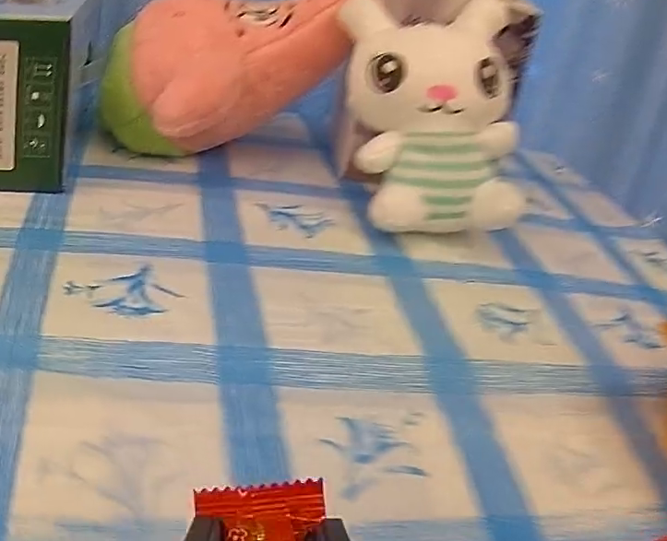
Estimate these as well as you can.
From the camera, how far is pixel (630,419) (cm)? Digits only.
39.8
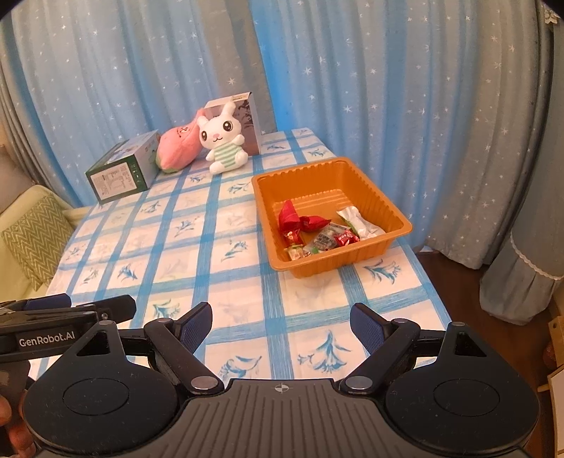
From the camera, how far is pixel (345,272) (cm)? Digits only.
41.0
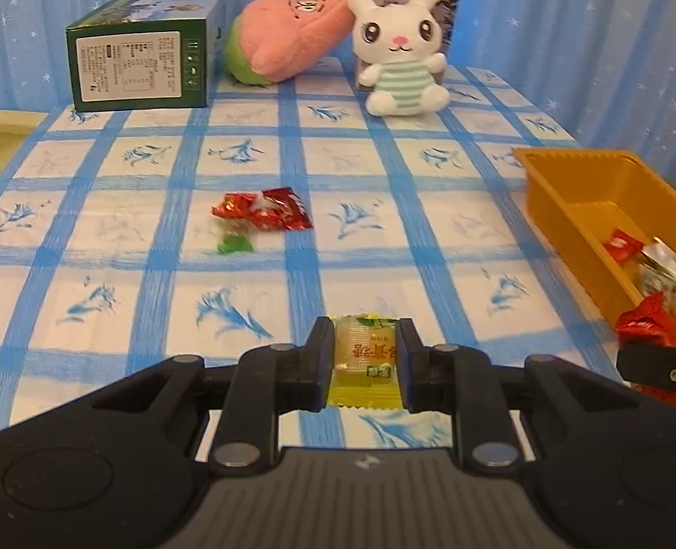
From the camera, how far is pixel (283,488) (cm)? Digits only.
5.7
